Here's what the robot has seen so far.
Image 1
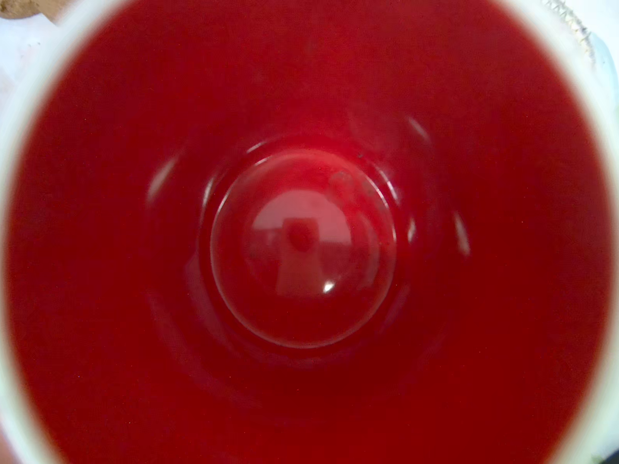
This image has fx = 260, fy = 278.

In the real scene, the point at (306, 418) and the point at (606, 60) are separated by 31.5 centimetres, point to point.
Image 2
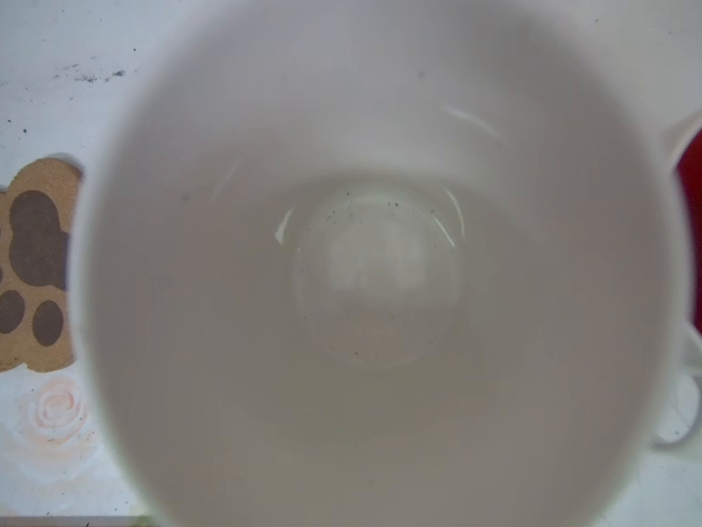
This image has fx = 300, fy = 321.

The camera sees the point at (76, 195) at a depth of 19.2 centimetres.
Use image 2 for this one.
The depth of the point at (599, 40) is 17.1 centimetres.
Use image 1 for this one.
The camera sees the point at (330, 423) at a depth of 8.7 centimetres.
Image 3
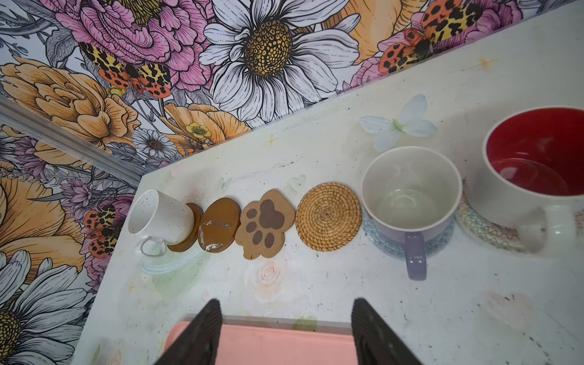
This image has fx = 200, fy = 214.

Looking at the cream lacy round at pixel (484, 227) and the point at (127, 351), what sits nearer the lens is the cream lacy round at pixel (484, 227).
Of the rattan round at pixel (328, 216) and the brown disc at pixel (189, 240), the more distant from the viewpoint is the brown disc.
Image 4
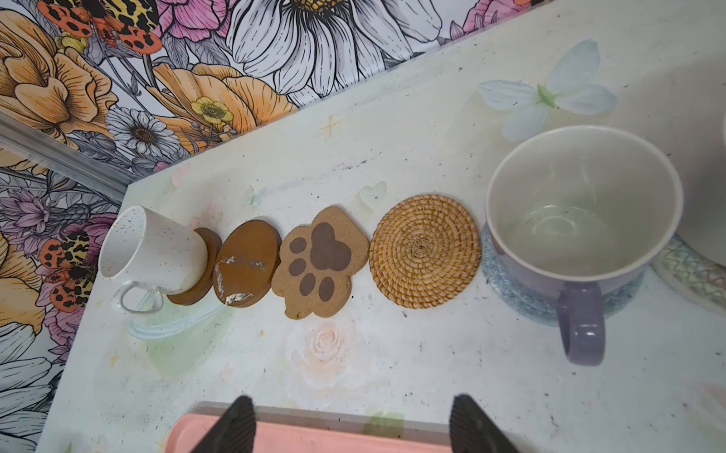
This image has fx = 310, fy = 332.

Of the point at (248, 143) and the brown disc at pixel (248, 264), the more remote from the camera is the point at (248, 143).
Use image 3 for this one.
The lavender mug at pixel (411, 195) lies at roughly 27.3 centimetres from the camera.
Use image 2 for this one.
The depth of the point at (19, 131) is 20.6 centimetres.
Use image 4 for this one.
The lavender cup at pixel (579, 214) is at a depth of 24.1 centimetres.
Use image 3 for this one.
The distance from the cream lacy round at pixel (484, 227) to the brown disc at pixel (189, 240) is 48.4 centimetres.
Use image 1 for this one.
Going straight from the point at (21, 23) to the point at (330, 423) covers 27.1 centimetres.
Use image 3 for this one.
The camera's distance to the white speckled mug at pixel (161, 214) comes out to 38.2 centimetres.
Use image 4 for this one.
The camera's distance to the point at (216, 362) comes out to 35.7 centimetres.
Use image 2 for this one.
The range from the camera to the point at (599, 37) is 17.1 centimetres.
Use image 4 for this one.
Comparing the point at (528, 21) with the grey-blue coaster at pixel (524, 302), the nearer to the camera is the grey-blue coaster at pixel (524, 302).
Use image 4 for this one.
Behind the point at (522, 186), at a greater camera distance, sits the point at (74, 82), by 25.3 centimetres.
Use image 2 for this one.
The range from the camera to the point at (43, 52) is 21.0 centimetres.
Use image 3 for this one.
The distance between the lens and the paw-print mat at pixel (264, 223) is 37.3 centimetres.
